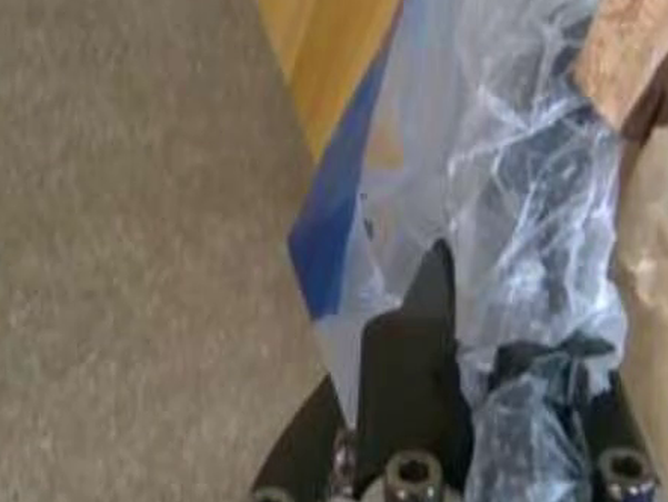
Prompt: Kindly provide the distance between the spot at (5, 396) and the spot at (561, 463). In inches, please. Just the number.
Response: 15.7

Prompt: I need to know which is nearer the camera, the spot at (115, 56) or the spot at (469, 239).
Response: spot at (469, 239)

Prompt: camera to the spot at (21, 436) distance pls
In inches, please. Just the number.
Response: 16.7

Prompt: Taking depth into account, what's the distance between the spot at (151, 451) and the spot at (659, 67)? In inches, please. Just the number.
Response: 15.2

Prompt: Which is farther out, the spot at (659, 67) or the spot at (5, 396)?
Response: spot at (5, 396)

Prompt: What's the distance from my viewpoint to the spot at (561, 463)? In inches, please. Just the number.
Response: 3.9

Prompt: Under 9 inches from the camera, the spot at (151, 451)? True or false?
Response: False.

